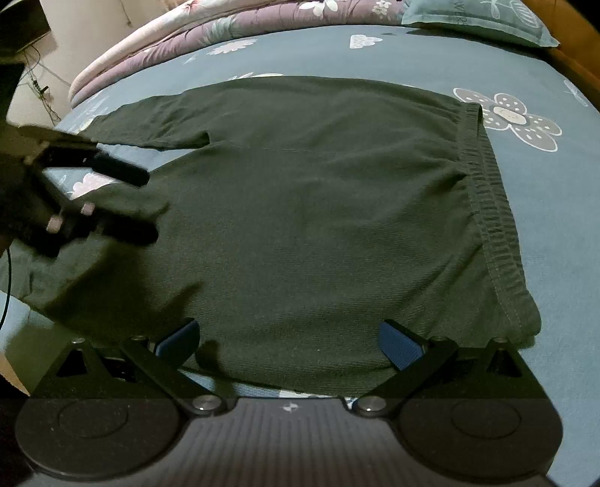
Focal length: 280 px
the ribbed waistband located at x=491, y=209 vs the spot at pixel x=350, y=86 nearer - The ribbed waistband located at x=491, y=209
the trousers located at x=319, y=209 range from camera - 0.194 m
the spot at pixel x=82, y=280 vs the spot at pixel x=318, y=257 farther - The spot at pixel x=82, y=280
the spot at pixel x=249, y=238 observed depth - 0.194 m
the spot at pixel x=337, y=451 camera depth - 0.042 m
